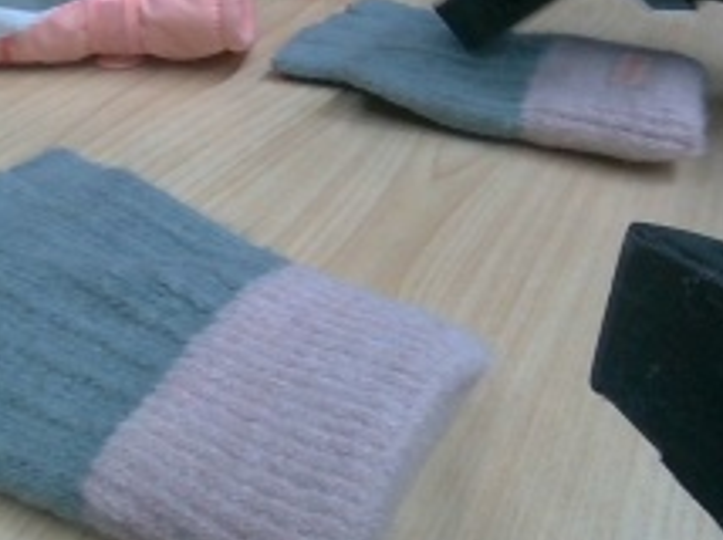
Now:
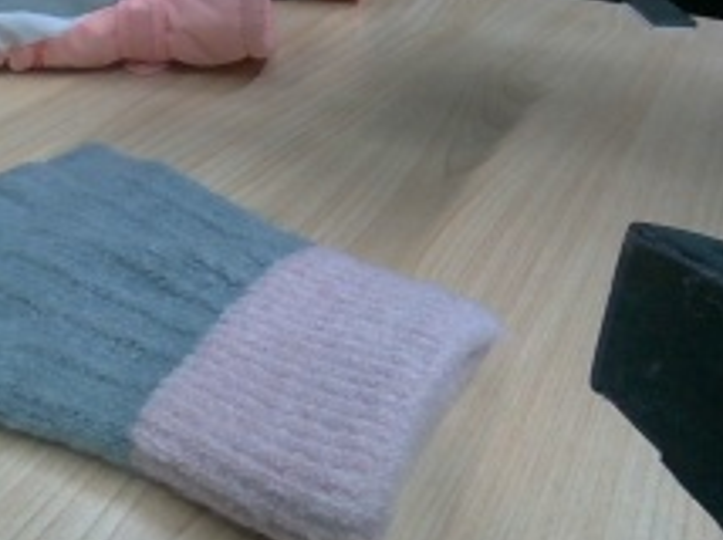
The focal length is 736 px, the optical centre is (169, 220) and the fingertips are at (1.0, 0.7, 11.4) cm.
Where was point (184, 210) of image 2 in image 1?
[151, 224]
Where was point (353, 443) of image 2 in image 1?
[323, 505]
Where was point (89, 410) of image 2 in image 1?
[38, 459]
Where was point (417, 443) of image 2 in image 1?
[395, 502]
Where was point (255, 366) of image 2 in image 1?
[219, 408]
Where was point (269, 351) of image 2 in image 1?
[236, 391]
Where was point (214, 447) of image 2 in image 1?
[171, 506]
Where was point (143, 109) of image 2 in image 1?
[114, 109]
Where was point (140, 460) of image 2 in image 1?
[92, 518]
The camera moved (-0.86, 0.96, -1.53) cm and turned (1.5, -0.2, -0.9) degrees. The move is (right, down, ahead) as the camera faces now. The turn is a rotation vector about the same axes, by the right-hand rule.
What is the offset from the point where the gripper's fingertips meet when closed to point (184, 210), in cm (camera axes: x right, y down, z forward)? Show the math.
Same point in image 1: (151, 224)
Lens distortion: small
With the camera's turn undone = (151, 224) rotated by (-1.5, 0.2, 0.9) degrees = (153, 243)
Disparity in y = 243 - 210 = 33 px
Pixels from centre = 243 - 220 = 23 px
Depth = (focal length * move down - pixels from centre * move ahead) / disparity = (736 * 0.96 - 23 * (-1.53)) / 33 = (706.56 - (-35.19)) / 33 = 741.75 / 33 = 22.5 cm
Right of the camera = (x - centre x) * depth / focal length = (184 - 169) * 22.5 / 736 = 0.5 cm
Down from the camera = (y - centre y) * depth / focal length = (210 - 220) * 22.5 / 736 = -0.3 cm
From the fingertips = (right, down, depth) - fingertips = (0.5, -0.3, 22.5) - (1.0, 0.7, 11.4) = (-0.5, -1.0, 11.1) cm
Between the fingers? no
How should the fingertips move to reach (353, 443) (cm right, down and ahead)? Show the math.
Same point in image 1: (323, 505)
Lens distortion: small
With the camera's turn undone = (323, 505) rotated by (-1.5, 0.2, 0.9) degrees = (323, 530)
Disparity in y = 530 - 443 = 87 px
Pixels from centre = 530 - 220 = 310 px
Depth = (focal length * move down - pixels from centre * move ahead) / disparity = (736 * 0.96 - 310 * (-1.53)) / 87 = (706.56 - (-474.3)) / 87 = 1180.86 / 87 = 13.6 cm
Right of the camera = (x - centre x) * depth / focal length = (353 - 169) * 13.6 / 736 = 3.4 cm
Down from the camera = (y - centre y) * depth / focal length = (443 - 220) * 13.6 / 736 = 4.1 cm
From the fingertips = (right, down, depth) - fingertips = (3.4, 4.1, 13.6) - (1.0, 0.7, 11.4) = (2.4, 3.4, 2.2) cm
Between the fingers? no
